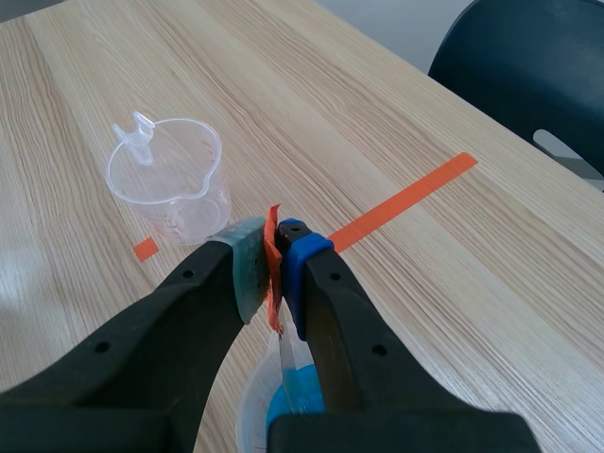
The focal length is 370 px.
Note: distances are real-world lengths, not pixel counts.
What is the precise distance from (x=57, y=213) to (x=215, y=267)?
14.85 inches

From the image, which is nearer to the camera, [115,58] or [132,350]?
[132,350]

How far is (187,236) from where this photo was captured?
33.5 cm

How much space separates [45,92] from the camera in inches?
19.69

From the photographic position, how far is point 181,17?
1.893ft

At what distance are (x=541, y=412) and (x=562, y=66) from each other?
0.378 metres

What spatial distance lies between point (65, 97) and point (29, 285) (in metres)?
0.276

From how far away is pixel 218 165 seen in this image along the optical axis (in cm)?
28.3

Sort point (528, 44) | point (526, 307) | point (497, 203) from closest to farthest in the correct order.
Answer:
1. point (526, 307)
2. point (497, 203)
3. point (528, 44)

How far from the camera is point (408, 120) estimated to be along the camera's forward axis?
417mm

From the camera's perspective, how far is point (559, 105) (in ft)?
1.410

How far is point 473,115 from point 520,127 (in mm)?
113

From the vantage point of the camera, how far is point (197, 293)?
0.279ft

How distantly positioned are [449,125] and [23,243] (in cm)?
46.4

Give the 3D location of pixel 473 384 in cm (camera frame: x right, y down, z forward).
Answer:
(12.7, 11.7, 27.0)

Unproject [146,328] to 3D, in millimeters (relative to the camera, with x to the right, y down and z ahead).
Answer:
(-29, 19, 70)

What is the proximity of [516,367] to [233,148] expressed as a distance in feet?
1.111

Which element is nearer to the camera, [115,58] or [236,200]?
[236,200]

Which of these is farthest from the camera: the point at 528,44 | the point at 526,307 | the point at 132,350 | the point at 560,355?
the point at 528,44

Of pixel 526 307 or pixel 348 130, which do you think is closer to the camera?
pixel 526 307

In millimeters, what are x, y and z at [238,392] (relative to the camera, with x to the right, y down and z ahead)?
(-48, 126, 281)

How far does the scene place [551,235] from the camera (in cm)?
32.7

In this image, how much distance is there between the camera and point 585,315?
28.8 centimetres
